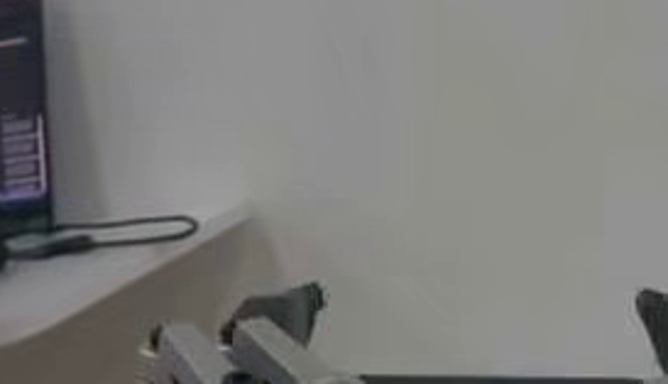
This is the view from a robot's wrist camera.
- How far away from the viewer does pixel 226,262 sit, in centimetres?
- approximately 82.7 centimetres
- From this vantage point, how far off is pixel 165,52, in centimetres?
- approximately 82.3 centimetres
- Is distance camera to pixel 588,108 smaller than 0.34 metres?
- no
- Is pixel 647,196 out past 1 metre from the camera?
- no
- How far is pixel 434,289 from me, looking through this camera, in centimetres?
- approximately 76.9 centimetres
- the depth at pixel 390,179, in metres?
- approximately 0.770 metres
